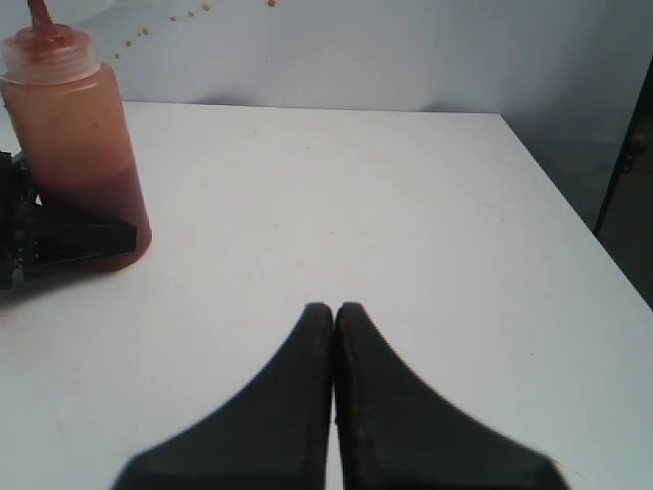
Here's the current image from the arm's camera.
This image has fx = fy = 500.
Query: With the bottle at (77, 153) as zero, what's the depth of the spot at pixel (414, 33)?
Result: I'd say 30.9 cm.
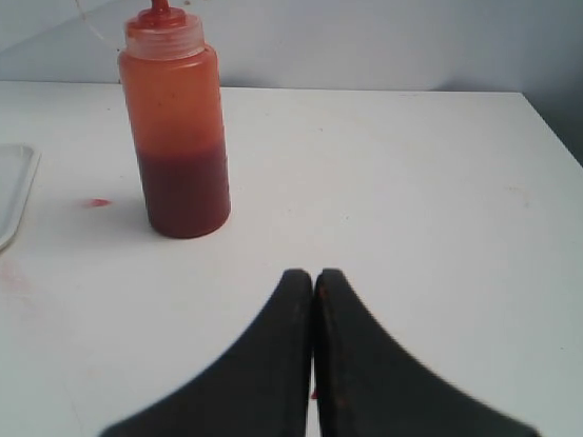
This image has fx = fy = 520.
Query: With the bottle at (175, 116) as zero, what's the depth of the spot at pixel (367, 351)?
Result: I'd say -30.1 cm.
